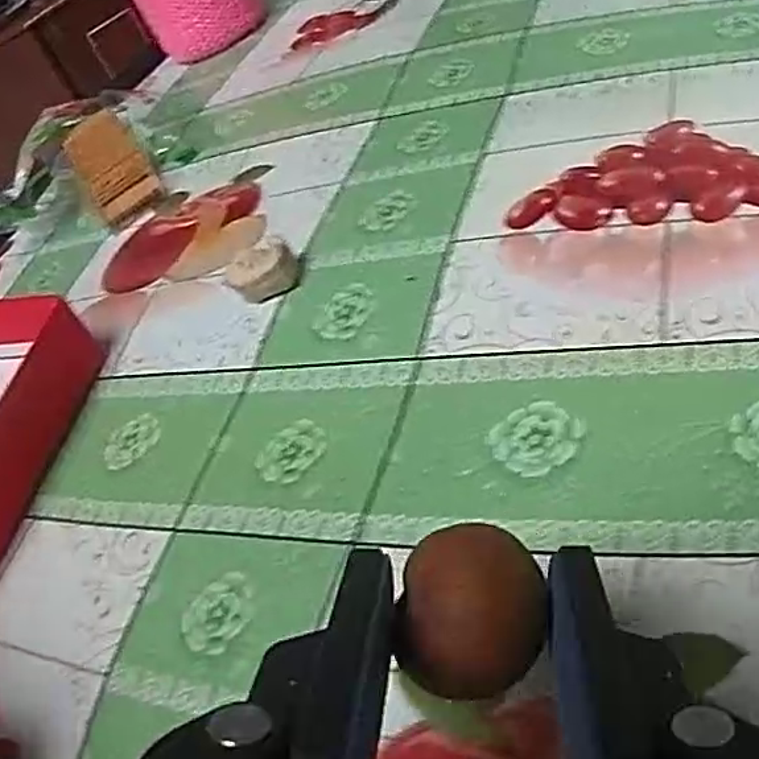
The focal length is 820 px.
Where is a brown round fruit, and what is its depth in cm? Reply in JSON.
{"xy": [475, 593], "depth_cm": 11.6}
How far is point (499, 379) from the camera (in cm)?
20.9
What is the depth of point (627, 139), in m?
0.260
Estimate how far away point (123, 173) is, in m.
0.371
